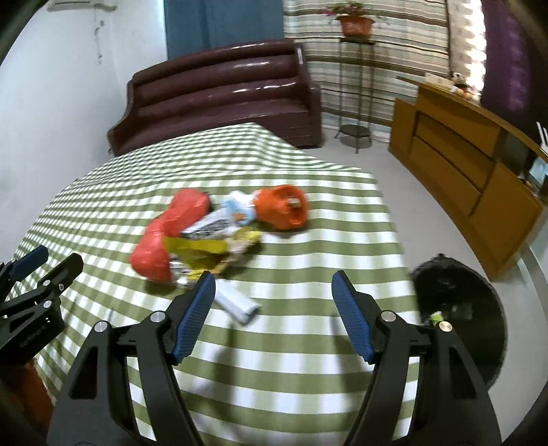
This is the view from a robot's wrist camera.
- Give an estimate of the distance between pixel (215, 311) and pixel (400, 103). I need it in cm. Just the number.
= 170.0
- the depth at pixel (266, 343), in cm? Just the number.
= 12.8
- Range to pixel (400, 103), in cm? Just the number.
= 117.8
- Could you estimate how far pixel (398, 205) is from the camera, in cm? Just the number.
= 108.0
- Which object lies further away from the lens, pixel (100, 210) or pixel (215, 311)?
= pixel (100, 210)
- I want to know how far pixel (338, 98) is from pixel (336, 244). I need it in cm. Just the number.
= 198.9
- Estimate the camera's range to pixel (338, 98). I need it in cm. Just the number.
= 168.8
- In this picture, how far from the camera is pixel (336, 244), in cm? Just the number.
= 18.5
